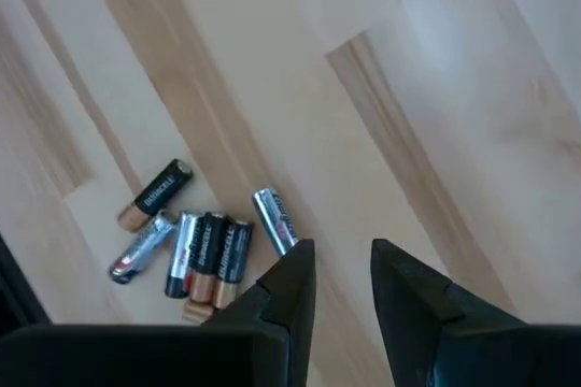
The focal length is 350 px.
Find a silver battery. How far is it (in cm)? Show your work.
Position in the image: (268, 204)
Opposite edges: (263, 226), (288, 215)
Apparent size = √((288 − 263)² + (226 − 215)²) = 27 px
Actual size ≈ 1.4 cm
Distance = focal length × actual size ÷ apparent size = 350 × 1.4 ÷ 27 = 18.1 cm
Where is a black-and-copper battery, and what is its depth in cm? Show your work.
Position in the image: (215, 220)
Opposite edges: (199, 302), (218, 213)
Apparent size = √((218 − 199)² + (302 − 213)²) = 91 px
Actual size ≈ 5.1 cm
Distance = focal length × actual size ÷ apparent size = 350 × 5.1 ÷ 91 = 19.6 cm
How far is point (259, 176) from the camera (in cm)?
19.1
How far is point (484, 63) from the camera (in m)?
0.167
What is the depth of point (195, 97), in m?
0.192
